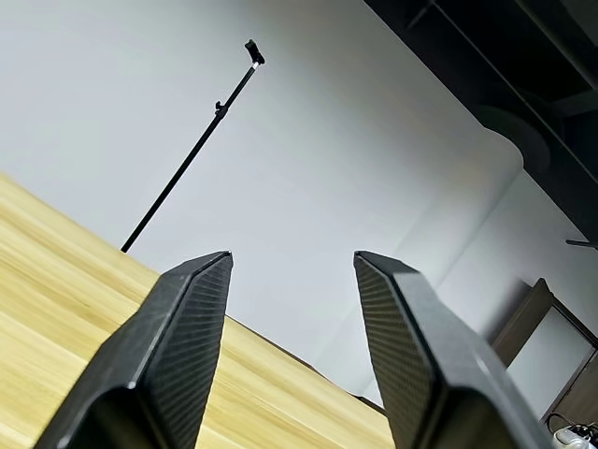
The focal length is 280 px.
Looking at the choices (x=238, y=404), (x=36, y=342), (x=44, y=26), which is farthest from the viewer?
(x=44, y=26)

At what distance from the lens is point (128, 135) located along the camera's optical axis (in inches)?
58.31

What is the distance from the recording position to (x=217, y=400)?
1.548ft

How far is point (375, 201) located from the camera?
1.80 metres

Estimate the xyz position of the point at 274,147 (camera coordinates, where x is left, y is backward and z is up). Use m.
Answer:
(0.139, -1.643, 0.540)

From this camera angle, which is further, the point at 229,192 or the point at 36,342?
the point at 229,192

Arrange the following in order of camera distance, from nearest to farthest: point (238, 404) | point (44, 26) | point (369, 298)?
point (369, 298) < point (238, 404) < point (44, 26)

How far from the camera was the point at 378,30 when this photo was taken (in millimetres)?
1730

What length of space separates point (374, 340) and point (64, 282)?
0.59 metres

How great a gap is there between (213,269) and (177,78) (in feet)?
5.85

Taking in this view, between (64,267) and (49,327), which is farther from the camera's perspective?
(64,267)

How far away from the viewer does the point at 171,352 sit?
6.0cm

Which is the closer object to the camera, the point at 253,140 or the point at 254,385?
the point at 254,385

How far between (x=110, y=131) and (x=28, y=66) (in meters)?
0.48

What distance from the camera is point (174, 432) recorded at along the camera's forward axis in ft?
0.20

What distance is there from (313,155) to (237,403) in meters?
1.45

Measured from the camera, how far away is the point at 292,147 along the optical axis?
5.467 ft

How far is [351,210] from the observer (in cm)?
177.7

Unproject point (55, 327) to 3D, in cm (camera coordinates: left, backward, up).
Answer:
(33.7, -39.3, -12.1)

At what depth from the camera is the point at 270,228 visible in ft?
5.52

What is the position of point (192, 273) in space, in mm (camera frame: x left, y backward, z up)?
(28, -76, -9)

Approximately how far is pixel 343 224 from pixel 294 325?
70.1 centimetres

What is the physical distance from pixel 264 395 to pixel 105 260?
1.519 ft
